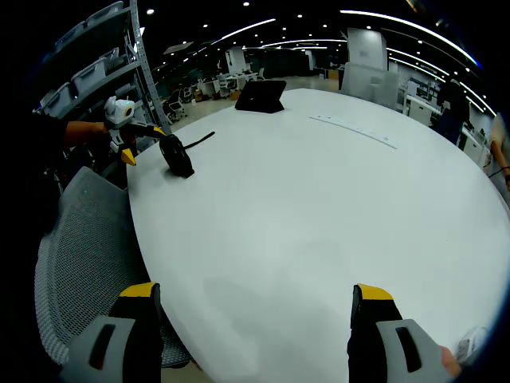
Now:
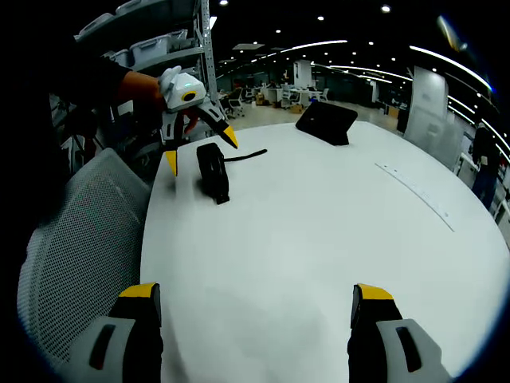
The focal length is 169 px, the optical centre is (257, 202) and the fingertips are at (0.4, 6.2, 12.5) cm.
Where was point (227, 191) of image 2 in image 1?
[191, 166]
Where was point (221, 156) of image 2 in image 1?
[180, 143]
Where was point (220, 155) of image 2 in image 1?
[179, 141]
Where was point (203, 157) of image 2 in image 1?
[166, 146]
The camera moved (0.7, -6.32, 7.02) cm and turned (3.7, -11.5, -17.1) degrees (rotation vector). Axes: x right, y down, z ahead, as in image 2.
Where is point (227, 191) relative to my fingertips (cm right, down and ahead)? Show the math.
Same point in image 1: (191, 166)
Lens distortion: too large to triangulate
Estimated depth ≈ 30.0 cm
Right of the camera = (x - centre x) * depth / focal length = (227 - 257) * 30.0 / 169 = -5.3 cm
Down from the camera = (y - centre y) * depth / focal length = (191 - 202) * 30.0 / 169 = -2.0 cm
From the fingertips = (right, down, depth) - fingertips = (-5.3, -2.0, 30.0) - (0.4, 6.2, 12.5) = (-5.7, -8.2, 17.5) cm
Would closing now pinch that exact spot? no
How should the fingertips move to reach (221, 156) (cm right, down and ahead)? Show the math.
Same point in image 1: (180, 143)
Lens distortion: too large to triangulate
Estimated depth ≈ 32.1 cm
Right of the camera ≈ -7.0 cm
Down from the camera ≈ -8.9 cm
From the fingertips = (right, down, depth) - fingertips = (-7.0, -8.9, 32.1) - (0.4, 6.2, 12.5) = (-7.4, -15.1, 19.6) cm
Would closing now pinch that exact spot? no
